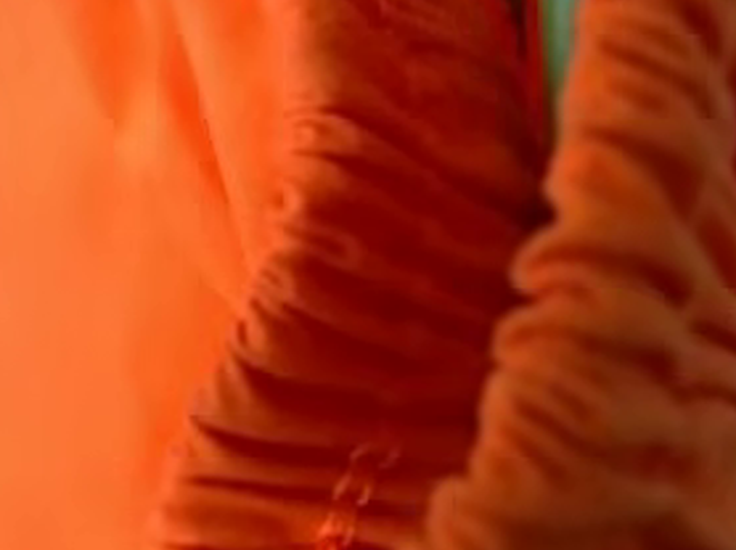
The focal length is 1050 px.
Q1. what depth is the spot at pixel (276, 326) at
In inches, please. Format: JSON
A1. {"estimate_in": 3.9}

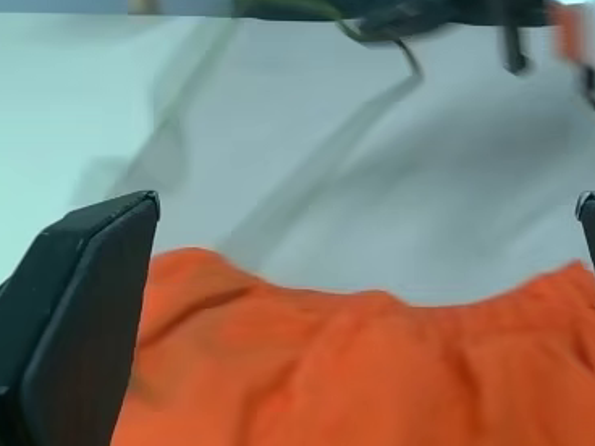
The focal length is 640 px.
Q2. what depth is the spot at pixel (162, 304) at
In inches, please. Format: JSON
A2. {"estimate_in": 13.6}

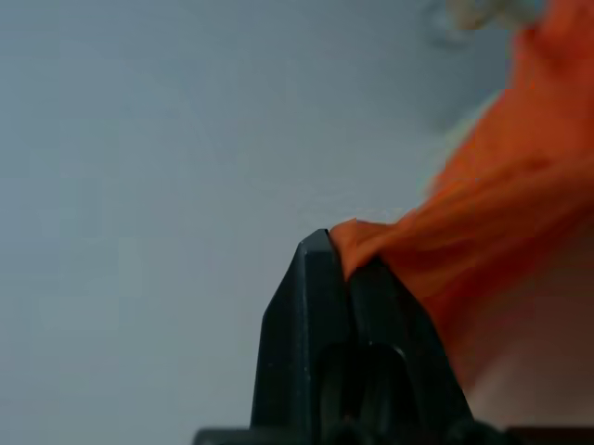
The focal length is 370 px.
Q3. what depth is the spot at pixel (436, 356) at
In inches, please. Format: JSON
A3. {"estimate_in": 2.5}

